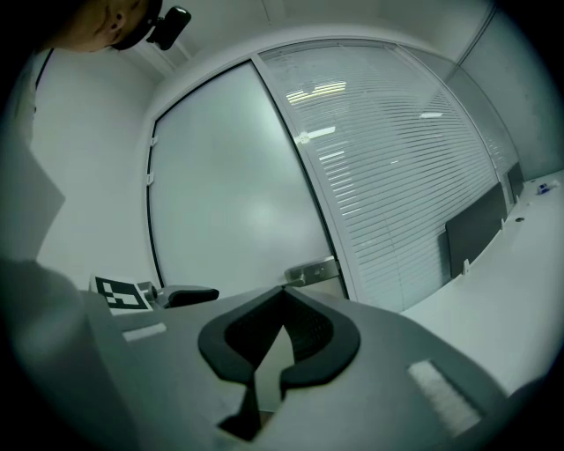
Operator: What's the length of the vector from the handle at 314,272 to point 334,116?
A: 1.156 metres
B: 0.307 metres
C: 0.596 metres
D: 2.241 metres
Robot: C
Operator: What's the length of the vector from point 191,225 to point 243,132?
A: 0.467 metres
B: 0.307 metres
Robot: A
Operator: What's the length of the vector from point 169,209 to point 332,166?
A: 0.285 metres
B: 0.772 metres
C: 1.270 metres
D: 0.469 metres
Robot: B
Operator: What's the length of the vector from point 378,253 to point 181,175?
A: 0.911 metres
B: 1.883 metres
C: 0.441 metres
D: 0.213 metres
Robot: A
Operator: Out of point 332,166 and point 243,132, which one is the farther away?
A: point 243,132
B: point 332,166
Robot: A
Operator: In this picture, how far from the camera is the handle at 314,272?
A: 0.409 metres
B: 0.244 metres
Robot: A
Operator: How far from the camera would you say point 191,225 is?
A: 0.317 metres
B: 0.522 metres
C: 0.117 metres
D: 0.192 metres
Robot: B
